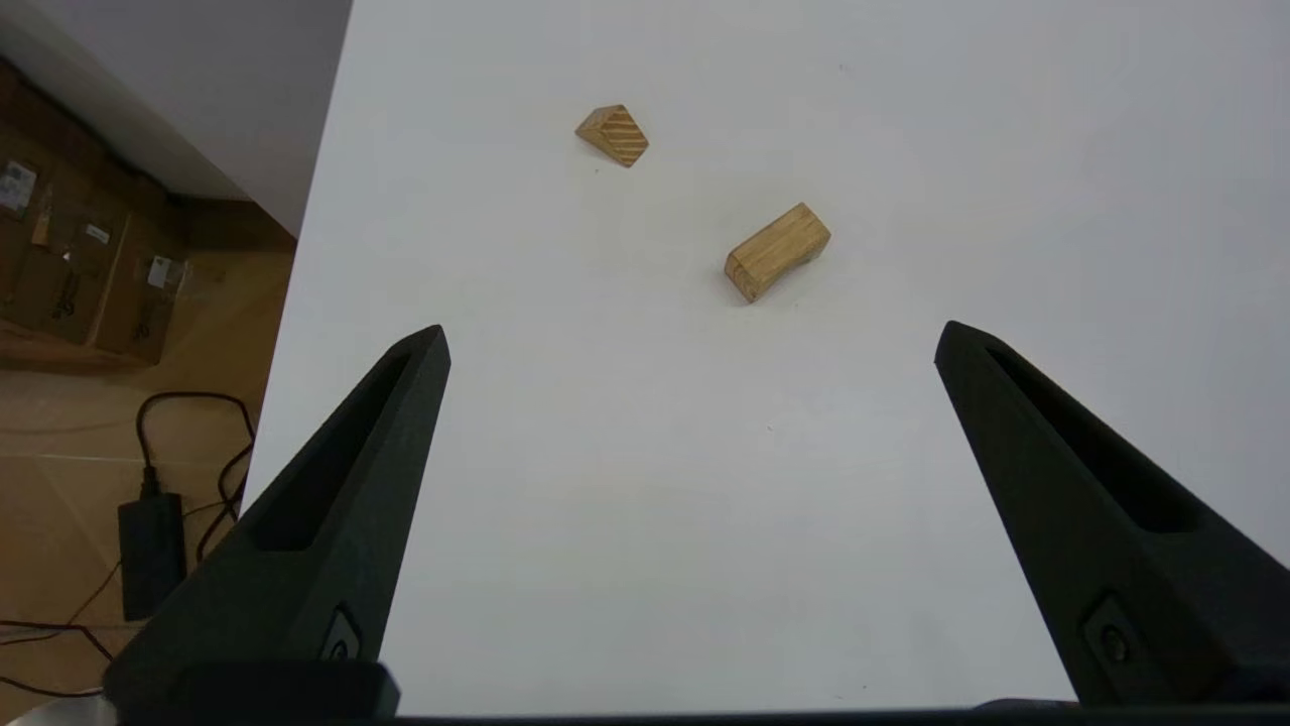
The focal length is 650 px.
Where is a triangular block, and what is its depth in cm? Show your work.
Position in the image: (613, 133)
Edge pixels: (592, 112), (638, 158)
Size in pixels = √((638 − 592)² + (158 − 112)²) = 65 px
Physical size ≈ 4.5 cm
Distance = focal length × physical size / size in pixels = 650 × 4.5 / 65 = 45.0 cm
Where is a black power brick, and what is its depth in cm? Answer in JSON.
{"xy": [151, 549], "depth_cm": 105.7}
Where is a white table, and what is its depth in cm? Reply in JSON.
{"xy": [656, 524], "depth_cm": 38.5}
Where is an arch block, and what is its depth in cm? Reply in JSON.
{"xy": [778, 251], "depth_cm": 40.2}
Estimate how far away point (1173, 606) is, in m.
0.07
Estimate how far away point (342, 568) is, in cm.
7.6
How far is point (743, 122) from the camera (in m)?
0.46
